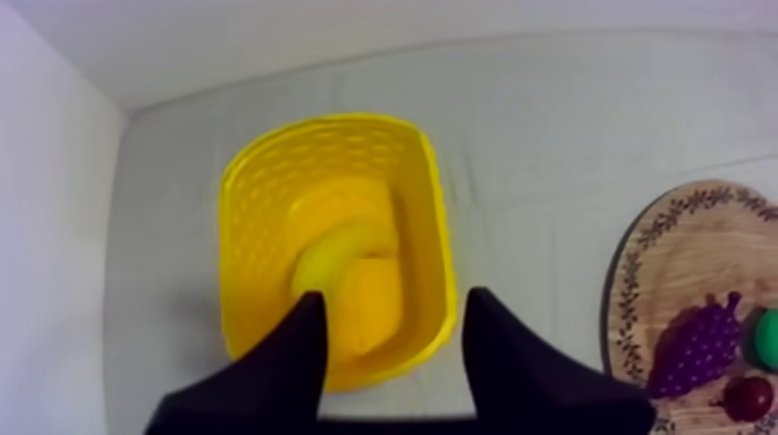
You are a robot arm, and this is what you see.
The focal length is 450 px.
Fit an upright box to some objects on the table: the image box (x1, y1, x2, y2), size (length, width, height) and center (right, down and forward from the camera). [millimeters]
- yellow plastic basket: [219, 113, 456, 391], [228, 192, 118], [-45, 37, 405] mm

